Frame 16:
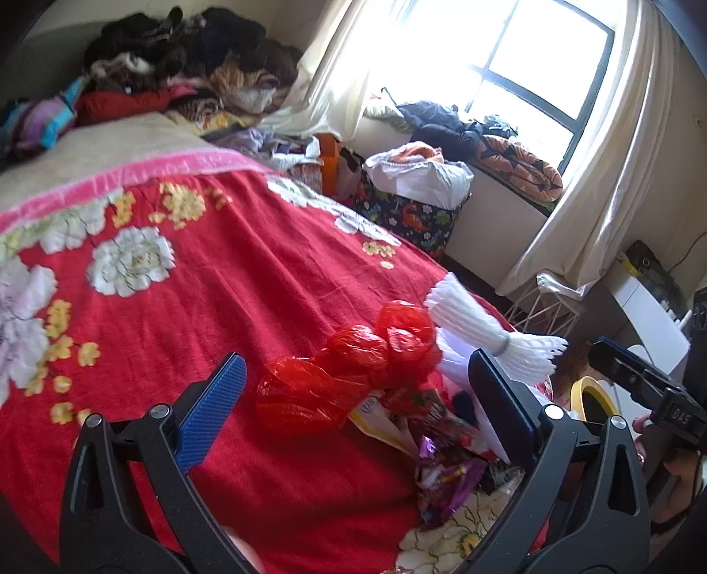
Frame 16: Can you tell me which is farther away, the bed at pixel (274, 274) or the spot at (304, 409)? The bed at pixel (274, 274)
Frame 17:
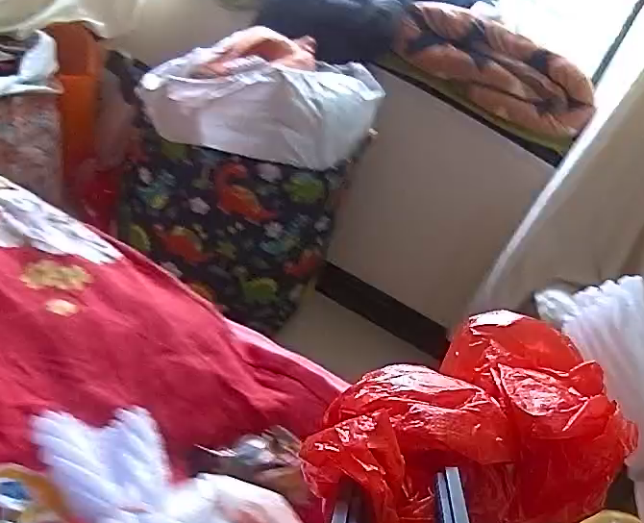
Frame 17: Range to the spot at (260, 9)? 1507 mm
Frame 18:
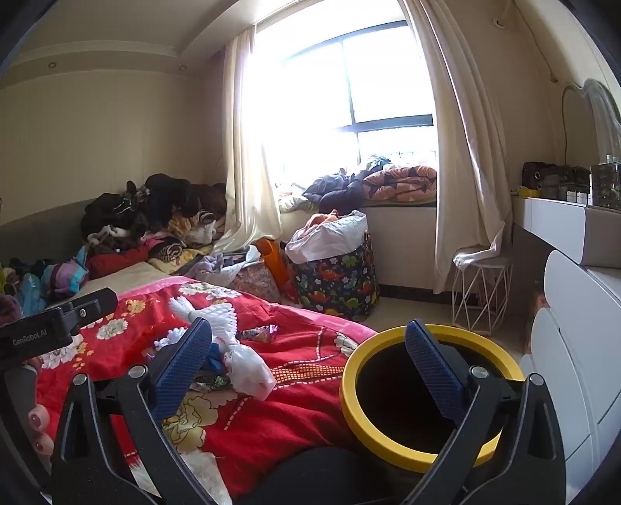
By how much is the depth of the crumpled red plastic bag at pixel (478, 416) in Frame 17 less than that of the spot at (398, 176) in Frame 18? 1302 mm
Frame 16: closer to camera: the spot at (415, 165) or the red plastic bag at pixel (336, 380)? The red plastic bag at pixel (336, 380)
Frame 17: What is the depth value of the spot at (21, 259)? 385 mm
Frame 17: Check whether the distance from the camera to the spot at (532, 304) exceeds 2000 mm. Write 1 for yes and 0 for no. 0
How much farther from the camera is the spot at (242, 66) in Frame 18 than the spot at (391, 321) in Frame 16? 1437 mm
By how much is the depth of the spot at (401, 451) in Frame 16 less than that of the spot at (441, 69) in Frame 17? 1276 mm
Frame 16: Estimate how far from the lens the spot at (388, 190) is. 1093 mm
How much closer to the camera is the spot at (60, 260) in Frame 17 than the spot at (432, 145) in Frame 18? 1343 mm
